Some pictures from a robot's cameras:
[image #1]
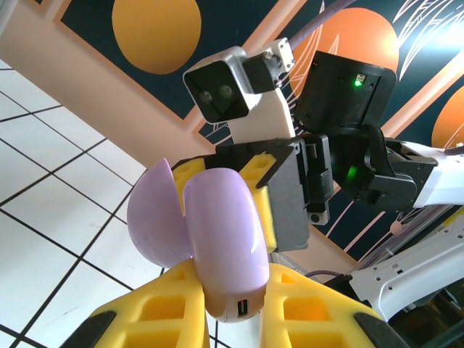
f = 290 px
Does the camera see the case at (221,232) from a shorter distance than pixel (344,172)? yes
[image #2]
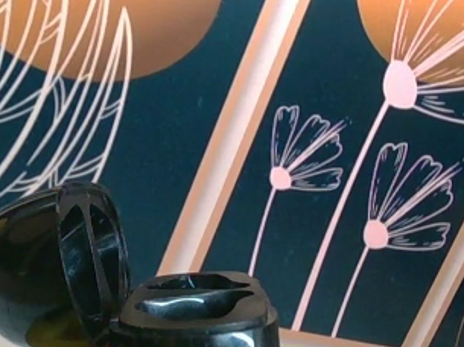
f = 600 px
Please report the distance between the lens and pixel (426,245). 730mm
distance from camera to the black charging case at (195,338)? 65mm
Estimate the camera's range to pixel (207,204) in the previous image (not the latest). 77mm
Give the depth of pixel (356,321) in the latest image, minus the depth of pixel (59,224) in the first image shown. 390mm
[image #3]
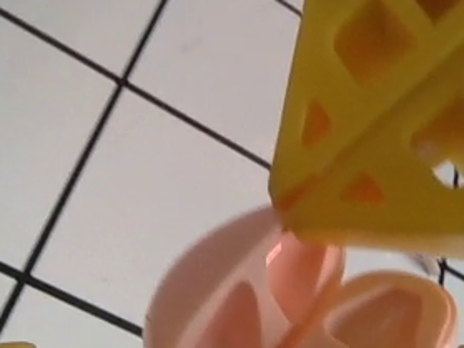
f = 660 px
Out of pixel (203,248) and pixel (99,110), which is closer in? pixel (203,248)
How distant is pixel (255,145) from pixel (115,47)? 83mm
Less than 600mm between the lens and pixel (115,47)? yes
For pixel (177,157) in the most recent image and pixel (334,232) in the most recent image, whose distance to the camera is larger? pixel (177,157) in the most recent image
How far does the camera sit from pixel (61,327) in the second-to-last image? 71mm
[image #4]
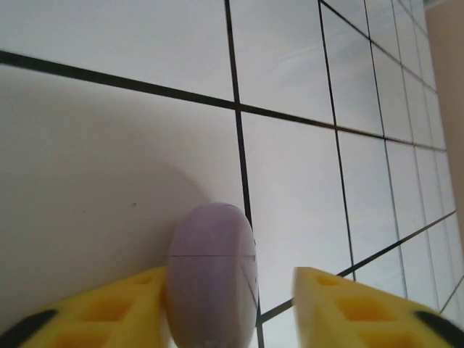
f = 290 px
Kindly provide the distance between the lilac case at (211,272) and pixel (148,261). 32mm
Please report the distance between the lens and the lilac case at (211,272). 76mm
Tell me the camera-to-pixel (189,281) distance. 76mm
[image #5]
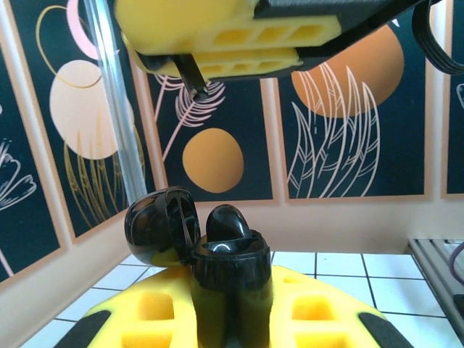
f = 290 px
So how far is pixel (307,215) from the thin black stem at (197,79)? 706mm
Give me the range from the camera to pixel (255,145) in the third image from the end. 329mm
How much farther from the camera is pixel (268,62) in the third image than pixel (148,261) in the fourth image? 253mm
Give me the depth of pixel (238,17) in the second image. 549mm
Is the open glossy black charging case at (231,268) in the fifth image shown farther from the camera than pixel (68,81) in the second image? no
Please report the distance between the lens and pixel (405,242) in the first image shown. 700mm
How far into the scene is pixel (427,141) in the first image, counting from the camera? 654mm
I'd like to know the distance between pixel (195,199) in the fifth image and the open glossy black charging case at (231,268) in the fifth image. 775mm
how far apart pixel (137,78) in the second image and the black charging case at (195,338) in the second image 485mm
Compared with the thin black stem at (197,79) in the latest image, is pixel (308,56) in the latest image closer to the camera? no
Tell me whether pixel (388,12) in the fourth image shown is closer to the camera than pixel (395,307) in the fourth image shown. no
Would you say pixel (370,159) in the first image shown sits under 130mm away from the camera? no
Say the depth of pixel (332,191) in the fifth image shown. 710mm
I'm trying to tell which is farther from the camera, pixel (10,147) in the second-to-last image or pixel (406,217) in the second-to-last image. pixel (406,217) in the second-to-last image
